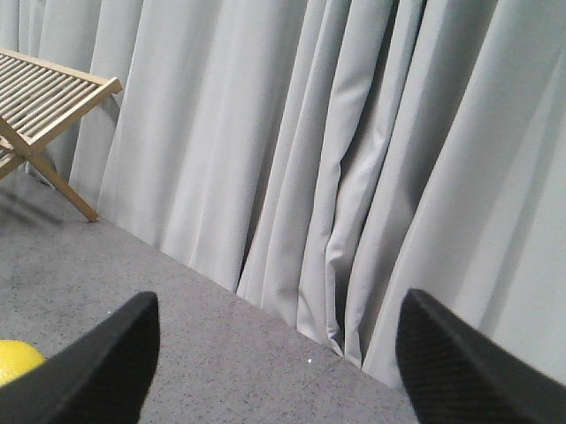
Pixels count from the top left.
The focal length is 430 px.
jaw tip to the lemon at 20,357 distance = 30.0 centimeters
